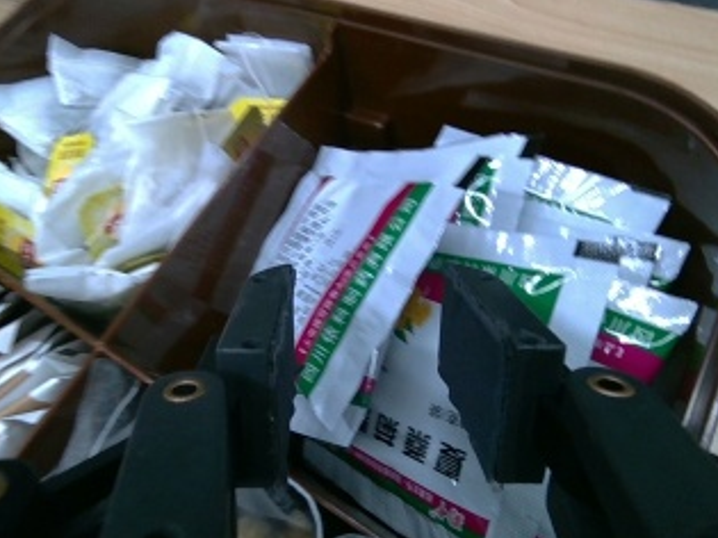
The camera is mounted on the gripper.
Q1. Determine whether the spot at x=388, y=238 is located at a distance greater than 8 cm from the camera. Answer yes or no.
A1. yes

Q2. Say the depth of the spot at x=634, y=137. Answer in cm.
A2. 14.0 cm

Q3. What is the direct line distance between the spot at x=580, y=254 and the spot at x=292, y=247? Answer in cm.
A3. 8.1 cm

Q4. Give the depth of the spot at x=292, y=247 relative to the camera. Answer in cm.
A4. 15.5 cm

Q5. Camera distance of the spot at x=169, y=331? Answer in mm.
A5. 143 mm

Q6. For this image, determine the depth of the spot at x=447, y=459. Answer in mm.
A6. 114 mm

